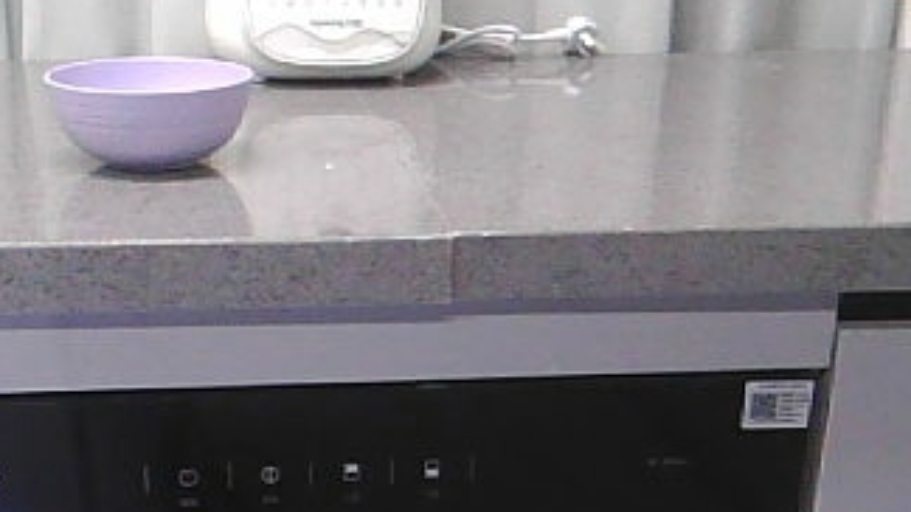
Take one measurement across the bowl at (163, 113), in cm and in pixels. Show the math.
Real size: about 11.4 cm
Edge pixels: (57, 113), (240, 113)
Size in the image = 240 - 57 = 183 px
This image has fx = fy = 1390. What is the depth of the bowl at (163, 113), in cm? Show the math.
Distance = focal length * real size / size in the image = 1390 * 11.4 / 183 = 86.6 cm
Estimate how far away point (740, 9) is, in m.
1.376
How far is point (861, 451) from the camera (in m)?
0.833
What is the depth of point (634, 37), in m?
1.373
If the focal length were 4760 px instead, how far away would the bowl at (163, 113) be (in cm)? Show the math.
Distance = focal length * real size / size in the image = 4760 * 11.4 / 183 = 296.5 cm
